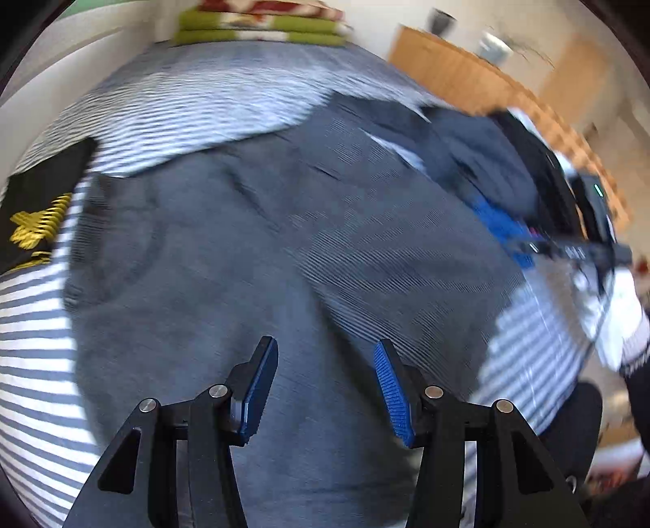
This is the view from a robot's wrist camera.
**Question:** Nearer to camera: point <251, 75>, or point <217, 396>?
**Answer:** point <217, 396>

**Question:** How far is point <355, 313> from where the picture was taken?
**Answer:** approx. 0.217 metres

**Question:** I want to know how far point <254, 164> is from point <175, 308>.
**Answer:** approx. 0.195 metres

